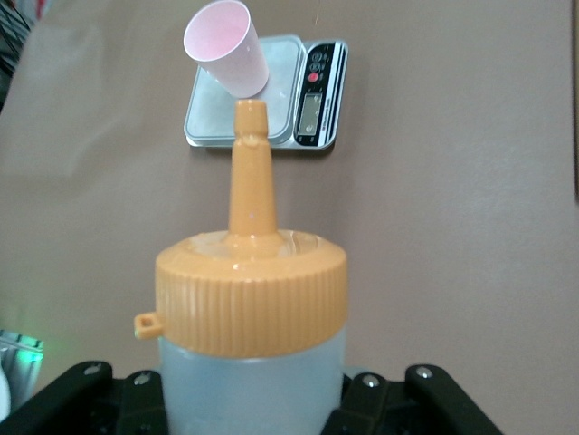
Point to the sauce bottle, then give the depth in inches. If something is missing from the image, reply unknown.
=> (251, 363), 3.4 inches
